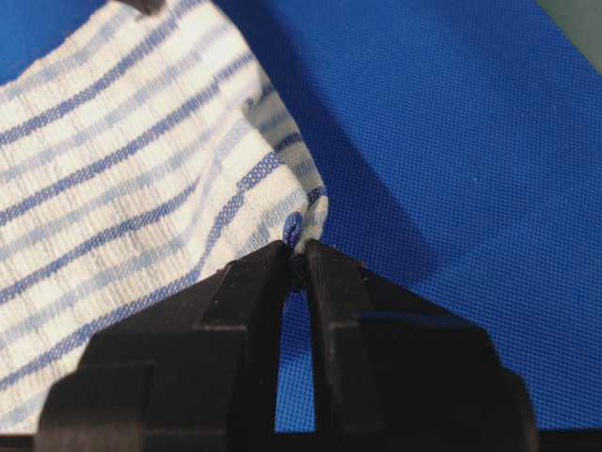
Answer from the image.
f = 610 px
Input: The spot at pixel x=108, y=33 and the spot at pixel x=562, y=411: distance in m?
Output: 0.208 m
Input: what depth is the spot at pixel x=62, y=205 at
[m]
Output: 0.214 m
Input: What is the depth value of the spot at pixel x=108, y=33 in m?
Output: 0.234 m
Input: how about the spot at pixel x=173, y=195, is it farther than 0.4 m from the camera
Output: No
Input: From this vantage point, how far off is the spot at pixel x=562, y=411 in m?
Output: 0.190 m
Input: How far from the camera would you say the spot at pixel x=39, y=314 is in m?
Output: 0.202 m
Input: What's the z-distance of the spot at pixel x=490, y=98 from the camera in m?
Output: 0.226 m
